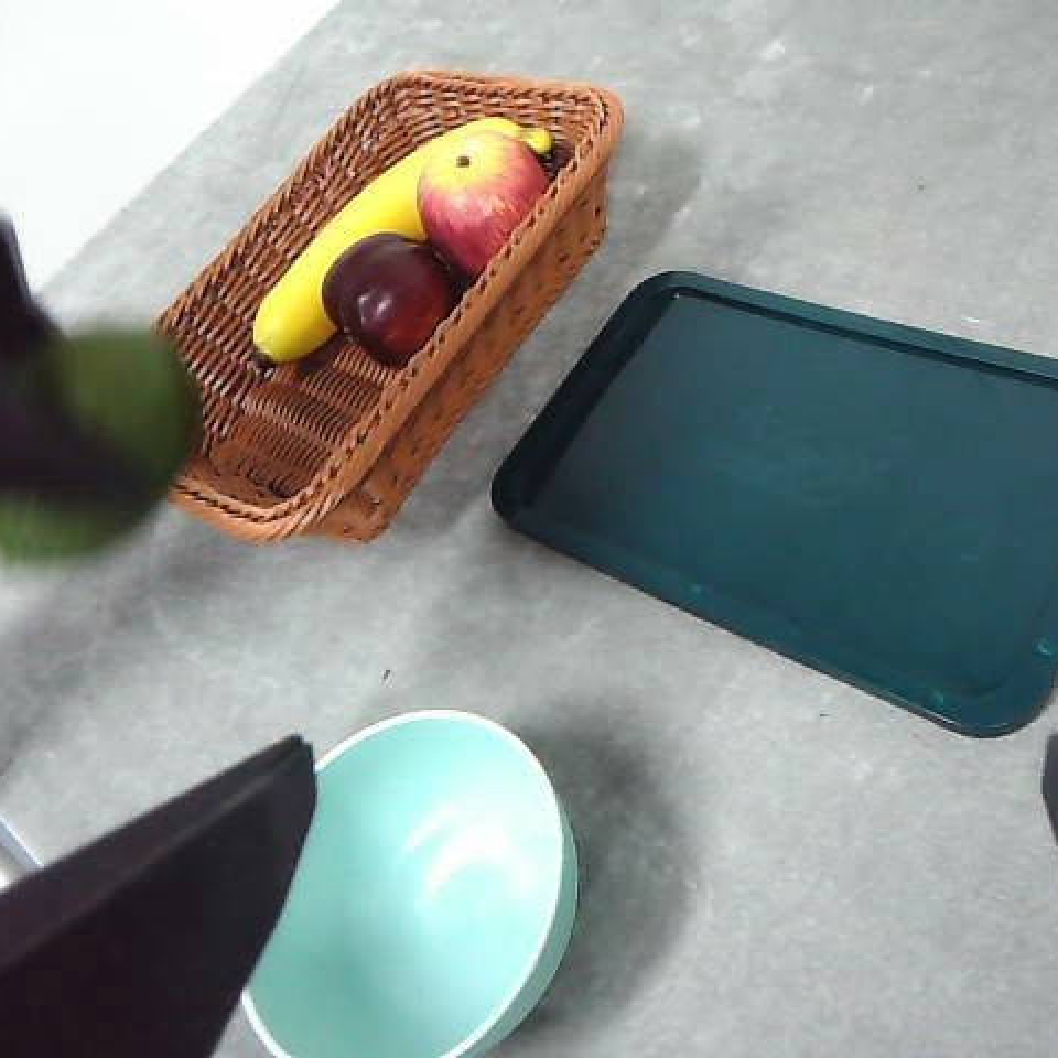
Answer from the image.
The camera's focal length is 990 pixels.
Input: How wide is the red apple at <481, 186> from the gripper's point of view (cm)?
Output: 6.5
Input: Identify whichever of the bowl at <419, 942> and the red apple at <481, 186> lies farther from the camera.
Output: red apple
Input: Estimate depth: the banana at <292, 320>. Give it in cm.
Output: 51.8
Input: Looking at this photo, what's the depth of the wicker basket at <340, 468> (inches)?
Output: 17.0
